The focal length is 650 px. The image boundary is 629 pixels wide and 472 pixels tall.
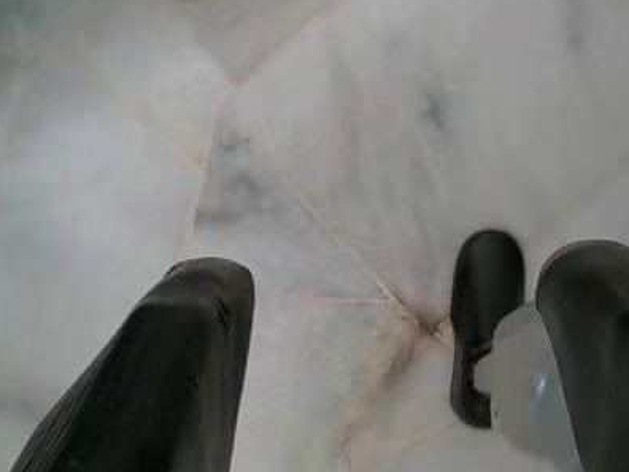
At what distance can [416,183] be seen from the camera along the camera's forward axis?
633 millimetres

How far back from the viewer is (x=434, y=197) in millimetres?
631

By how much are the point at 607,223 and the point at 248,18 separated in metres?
0.409

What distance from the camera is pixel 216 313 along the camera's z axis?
8.0 centimetres

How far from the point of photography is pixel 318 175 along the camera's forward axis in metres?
0.643

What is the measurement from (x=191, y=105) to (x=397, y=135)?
8.23 inches

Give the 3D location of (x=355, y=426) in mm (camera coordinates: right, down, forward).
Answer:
(40, 191, 640)

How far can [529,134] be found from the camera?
62.1 centimetres

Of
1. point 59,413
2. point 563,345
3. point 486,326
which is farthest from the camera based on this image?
point 486,326

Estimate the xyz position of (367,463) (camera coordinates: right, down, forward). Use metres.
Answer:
(0.053, 0.228, 0.639)

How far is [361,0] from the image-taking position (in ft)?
2.096

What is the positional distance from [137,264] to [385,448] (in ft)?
1.019

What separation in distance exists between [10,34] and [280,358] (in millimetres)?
432

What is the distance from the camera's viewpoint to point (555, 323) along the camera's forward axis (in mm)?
95

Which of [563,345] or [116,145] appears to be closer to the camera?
[563,345]

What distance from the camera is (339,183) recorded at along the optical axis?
641 millimetres

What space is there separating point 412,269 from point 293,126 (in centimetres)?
18.5

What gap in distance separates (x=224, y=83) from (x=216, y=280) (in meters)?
0.592

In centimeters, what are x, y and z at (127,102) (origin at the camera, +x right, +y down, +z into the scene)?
(-18.8, -13.4, 66.4)

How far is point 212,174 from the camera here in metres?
0.655

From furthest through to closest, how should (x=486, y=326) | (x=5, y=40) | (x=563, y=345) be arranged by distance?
(x=5, y=40) > (x=486, y=326) > (x=563, y=345)

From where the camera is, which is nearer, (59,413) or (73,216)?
(59,413)

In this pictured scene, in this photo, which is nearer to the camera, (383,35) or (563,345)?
(563,345)
